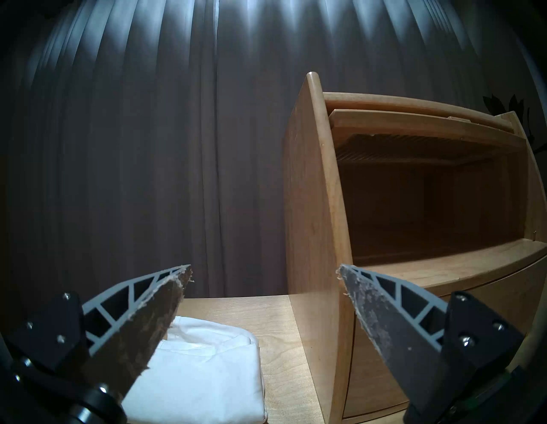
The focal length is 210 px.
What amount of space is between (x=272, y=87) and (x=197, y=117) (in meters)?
0.35

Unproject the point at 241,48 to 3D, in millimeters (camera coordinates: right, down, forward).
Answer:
(-130, -737, 860)

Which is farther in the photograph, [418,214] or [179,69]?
[179,69]

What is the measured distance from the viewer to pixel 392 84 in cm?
90.7

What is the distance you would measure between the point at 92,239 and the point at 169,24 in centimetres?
107.8

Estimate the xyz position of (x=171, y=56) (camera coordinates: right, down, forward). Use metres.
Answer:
(-0.450, -0.700, 0.832)

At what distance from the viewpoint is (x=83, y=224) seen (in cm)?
82.1

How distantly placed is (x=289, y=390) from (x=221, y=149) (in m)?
0.81

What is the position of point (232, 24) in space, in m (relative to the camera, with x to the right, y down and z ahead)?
(-0.182, -0.890, 0.859)

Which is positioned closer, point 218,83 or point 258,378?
point 258,378

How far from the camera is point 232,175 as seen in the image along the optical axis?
2.777ft

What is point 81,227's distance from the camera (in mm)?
820

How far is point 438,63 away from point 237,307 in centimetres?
152.6

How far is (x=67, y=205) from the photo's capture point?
0.81 metres

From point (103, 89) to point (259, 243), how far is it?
1033 mm

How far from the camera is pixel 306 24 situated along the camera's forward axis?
893mm

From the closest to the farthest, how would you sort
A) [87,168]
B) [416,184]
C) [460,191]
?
1. [460,191]
2. [416,184]
3. [87,168]

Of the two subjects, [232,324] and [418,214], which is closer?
[232,324]

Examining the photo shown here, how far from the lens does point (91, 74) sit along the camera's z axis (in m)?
0.81

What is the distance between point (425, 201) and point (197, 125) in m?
0.86

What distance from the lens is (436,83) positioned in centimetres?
91.3

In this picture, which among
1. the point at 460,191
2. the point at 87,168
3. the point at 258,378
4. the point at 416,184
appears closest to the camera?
the point at 258,378

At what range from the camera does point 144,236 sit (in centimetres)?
83.6
